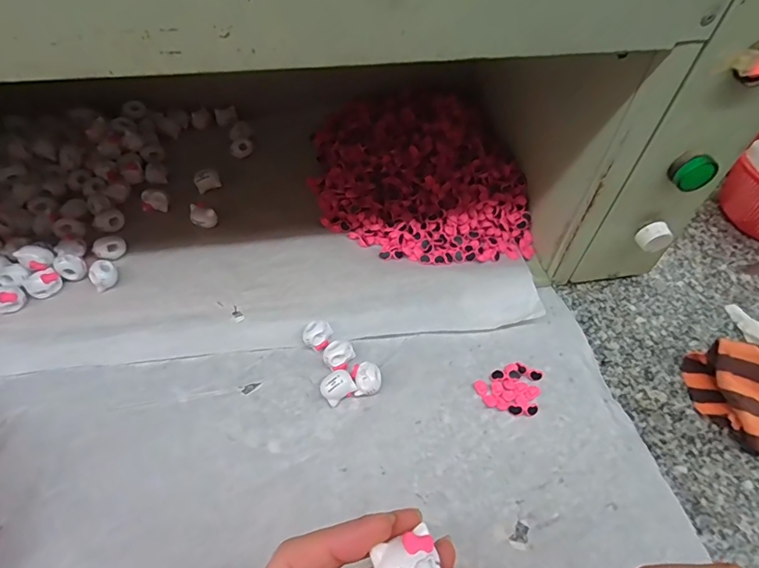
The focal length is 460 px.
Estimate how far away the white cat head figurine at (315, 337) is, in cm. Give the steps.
Endpoints: (317, 320), (317, 351)
Actual size ≈ 2.7 cm
Size in the image = 351 − 320 = 31 px
Depth = focal length × actual size ÷ size in the image = 460 × 2.7 ÷ 31 = 40.1 cm
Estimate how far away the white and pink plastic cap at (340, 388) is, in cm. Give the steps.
Endpoints: (322, 396), (350, 375)
Actual size ≈ 2.8 cm
Size in the image = √((350 − 322)² + (396 − 375)²) = 35 px
Depth = focal length × actual size ÷ size in the image = 460 × 2.8 ÷ 35 = 36.8 cm
